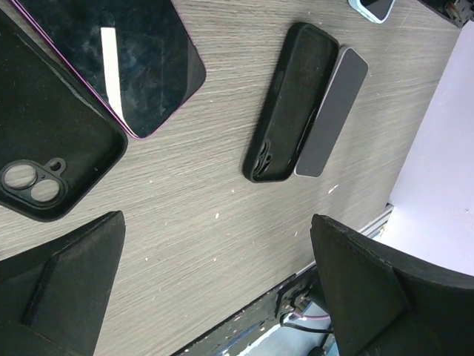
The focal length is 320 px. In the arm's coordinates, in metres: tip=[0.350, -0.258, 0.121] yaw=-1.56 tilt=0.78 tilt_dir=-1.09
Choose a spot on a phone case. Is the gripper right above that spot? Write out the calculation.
Phone case: pixel (5, 114)
Going straight down, the gripper lands at: (124, 152)
Error right in the picture: about -0.056 m
Error up in the picture: about 0.038 m
Picture right, in the arm's axes = (cos(yaw), sin(yaw)) = (cos(-1.56), sin(-1.56)) = (0.011, -1.000)
Picture up, in the arm's axes = (-sin(yaw), cos(yaw)) = (1.000, 0.011)
Move = error right * picture right + error up * picture up = -0.056 * (0.011, -1.000) + 0.038 * (1.000, 0.011) = (0.037, 0.056) m
New position = tip + move = (0.350, -0.258) + (0.037, 0.056) = (0.387, -0.202) m
Length of the move = sqrt(0.037^2 + 0.056^2) = 0.067 m
Lined up (within 0.02 m)? 0.067 >= 0.02, so no
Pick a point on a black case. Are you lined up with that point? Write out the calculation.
Black case: pixel (308, 57)
Going straight down, the gripper lands at: (124, 152)
Error right in the picture: about 0.193 m
Error up in the picture: about 0.036 m
Picture right, in the arm's axes = (cos(yaw), sin(yaw)) = (cos(-1.56), sin(-1.56)) = (0.011, -1.000)
Picture up, in the arm's axes = (-sin(yaw), cos(yaw)) = (1.000, 0.011)
Move = error right * picture right + error up * picture up = 0.193 * (0.011, -1.000) + 0.036 * (1.000, 0.011) = (0.038, -0.193) m
New position = tip + move = (0.350, -0.258) + (0.038, -0.193) = (0.388, -0.451) m
Length of the move = sqrt(0.038^2 + (-0.193)^2) = 0.197 m
Lined up (within 0.02 m)? 0.197 >= 0.02, so no
